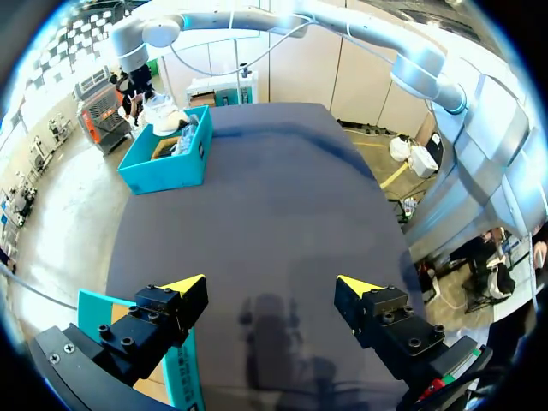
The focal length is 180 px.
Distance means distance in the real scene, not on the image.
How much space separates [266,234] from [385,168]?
6.613 ft

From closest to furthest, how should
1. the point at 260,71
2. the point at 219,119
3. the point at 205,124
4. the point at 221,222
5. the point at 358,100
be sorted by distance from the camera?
the point at 221,222, the point at 205,124, the point at 219,119, the point at 260,71, the point at 358,100

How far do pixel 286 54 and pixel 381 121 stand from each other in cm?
164.8

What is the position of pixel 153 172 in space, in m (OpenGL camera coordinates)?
(-0.386, 0.122, -0.490)

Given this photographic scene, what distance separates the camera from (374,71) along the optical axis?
148.7 cm

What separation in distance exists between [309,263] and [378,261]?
0.672 ft

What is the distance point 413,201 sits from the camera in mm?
1029

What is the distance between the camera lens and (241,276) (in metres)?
0.42

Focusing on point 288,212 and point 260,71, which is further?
point 260,71

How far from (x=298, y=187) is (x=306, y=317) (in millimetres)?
390

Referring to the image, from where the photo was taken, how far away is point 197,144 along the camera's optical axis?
1.772 feet

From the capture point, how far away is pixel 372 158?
190.9 centimetres

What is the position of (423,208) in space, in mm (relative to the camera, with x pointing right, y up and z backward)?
(734, 7, -653)

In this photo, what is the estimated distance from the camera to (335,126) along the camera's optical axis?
2.718ft

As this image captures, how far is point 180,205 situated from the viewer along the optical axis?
53.4cm

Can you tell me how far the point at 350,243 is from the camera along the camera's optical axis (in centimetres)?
46.8

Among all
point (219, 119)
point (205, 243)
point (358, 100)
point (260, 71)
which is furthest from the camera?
point (358, 100)

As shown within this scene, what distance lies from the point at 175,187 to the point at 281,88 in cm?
202.2

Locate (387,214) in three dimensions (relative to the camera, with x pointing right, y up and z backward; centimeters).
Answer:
(39.0, -1.5, -52.5)

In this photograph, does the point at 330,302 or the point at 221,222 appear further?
the point at 221,222

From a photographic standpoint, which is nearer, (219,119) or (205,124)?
(205,124)

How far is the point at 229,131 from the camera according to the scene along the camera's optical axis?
2.544 ft

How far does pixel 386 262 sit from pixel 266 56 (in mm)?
2279
